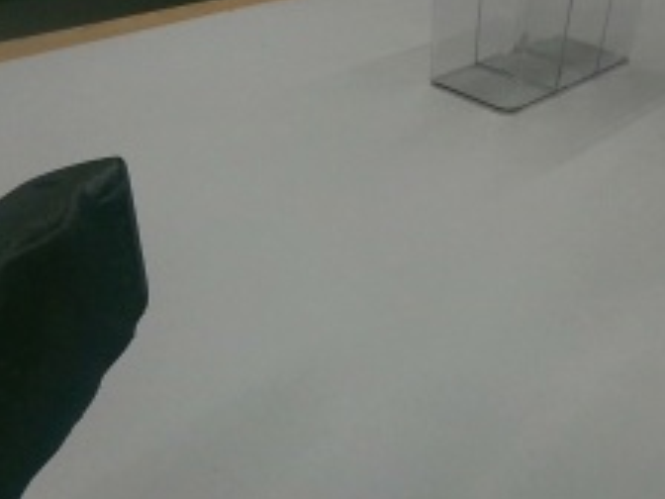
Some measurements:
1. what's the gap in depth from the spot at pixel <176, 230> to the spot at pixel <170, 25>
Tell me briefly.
Around 8.3 inches deeper.
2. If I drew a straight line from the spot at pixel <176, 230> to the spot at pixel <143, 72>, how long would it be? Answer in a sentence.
It comes to 6.9 inches.
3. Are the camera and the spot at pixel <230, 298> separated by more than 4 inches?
yes
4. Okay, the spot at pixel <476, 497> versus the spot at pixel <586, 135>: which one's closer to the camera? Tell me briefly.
The spot at pixel <476, 497>.
